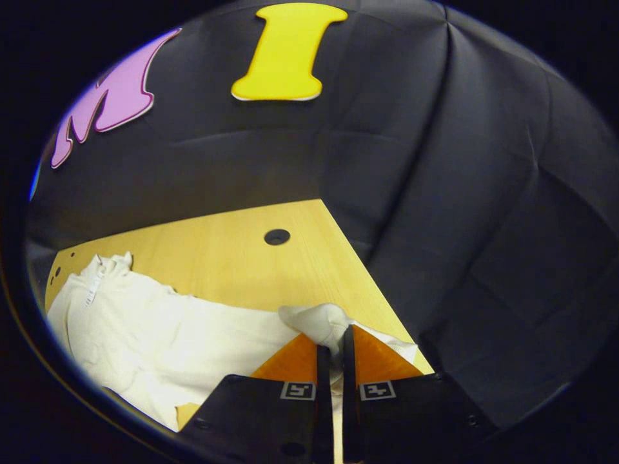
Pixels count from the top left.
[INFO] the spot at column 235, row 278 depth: 35.3 centimeters
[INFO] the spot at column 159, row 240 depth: 43.0 centimeters
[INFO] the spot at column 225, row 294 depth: 32.1 centimeters
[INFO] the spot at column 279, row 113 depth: 35.8 centimeters
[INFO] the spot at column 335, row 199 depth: 56.9 centimeters
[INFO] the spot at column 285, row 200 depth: 54.4 centimeters
